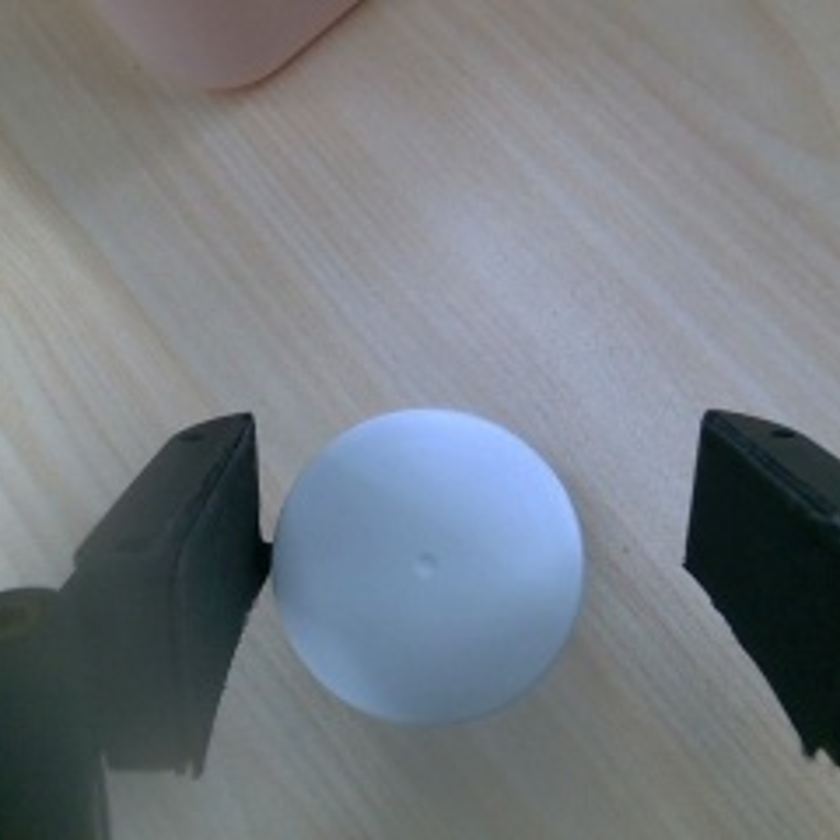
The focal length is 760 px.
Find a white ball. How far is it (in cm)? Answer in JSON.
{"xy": [428, 533], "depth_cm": 10.4}
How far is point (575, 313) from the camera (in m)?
0.16
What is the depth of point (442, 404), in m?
0.16
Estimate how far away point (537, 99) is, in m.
0.16
